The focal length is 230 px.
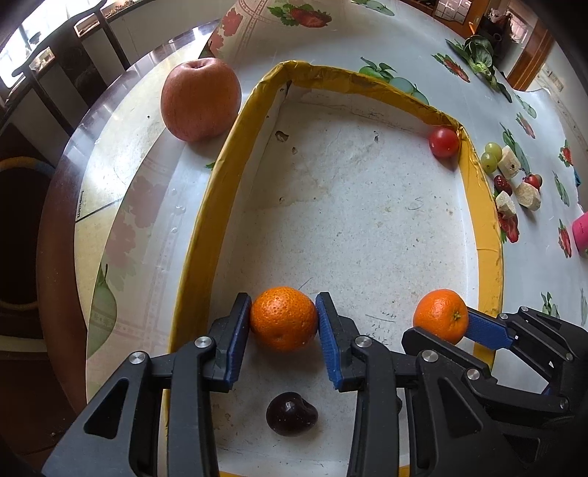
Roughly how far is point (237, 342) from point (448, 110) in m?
0.325

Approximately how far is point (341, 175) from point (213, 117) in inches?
4.18

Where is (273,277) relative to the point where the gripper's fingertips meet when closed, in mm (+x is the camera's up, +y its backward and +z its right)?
(12, -7, -6)

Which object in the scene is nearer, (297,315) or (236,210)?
(297,315)

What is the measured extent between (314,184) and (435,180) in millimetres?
115

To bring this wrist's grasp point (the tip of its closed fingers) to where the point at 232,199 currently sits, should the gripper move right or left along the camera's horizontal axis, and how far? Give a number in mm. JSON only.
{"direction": "left", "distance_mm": 29}

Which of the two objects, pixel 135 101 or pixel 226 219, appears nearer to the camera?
pixel 226 219

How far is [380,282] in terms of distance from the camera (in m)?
0.138

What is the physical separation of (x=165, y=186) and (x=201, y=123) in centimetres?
5.6

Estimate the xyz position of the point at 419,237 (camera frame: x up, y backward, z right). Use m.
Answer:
(0.002, -0.148, 0.102)

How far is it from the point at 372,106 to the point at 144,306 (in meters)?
0.243

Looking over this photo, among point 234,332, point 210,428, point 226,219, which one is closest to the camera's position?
point 210,428

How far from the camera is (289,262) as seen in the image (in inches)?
5.53

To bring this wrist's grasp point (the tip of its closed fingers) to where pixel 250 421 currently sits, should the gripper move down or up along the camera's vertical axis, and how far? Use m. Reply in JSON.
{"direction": "down", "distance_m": 0.078}

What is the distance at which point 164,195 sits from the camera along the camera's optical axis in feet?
0.505

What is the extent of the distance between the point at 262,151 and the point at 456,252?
175 mm

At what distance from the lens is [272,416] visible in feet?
0.306

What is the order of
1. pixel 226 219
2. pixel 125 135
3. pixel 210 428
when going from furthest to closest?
pixel 125 135 → pixel 226 219 → pixel 210 428

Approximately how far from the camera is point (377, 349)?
7.2 centimetres

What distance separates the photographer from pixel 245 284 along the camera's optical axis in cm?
13.5

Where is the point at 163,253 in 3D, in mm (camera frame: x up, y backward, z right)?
(-9, -140, -82)

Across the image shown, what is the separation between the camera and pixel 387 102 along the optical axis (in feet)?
0.537

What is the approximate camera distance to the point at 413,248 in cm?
14.5

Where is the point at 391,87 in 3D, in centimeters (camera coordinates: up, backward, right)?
(13.7, -15.1, 9.8)

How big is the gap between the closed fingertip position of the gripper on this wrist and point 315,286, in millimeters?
22

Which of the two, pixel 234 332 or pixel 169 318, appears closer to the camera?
pixel 234 332

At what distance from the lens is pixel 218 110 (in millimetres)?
142
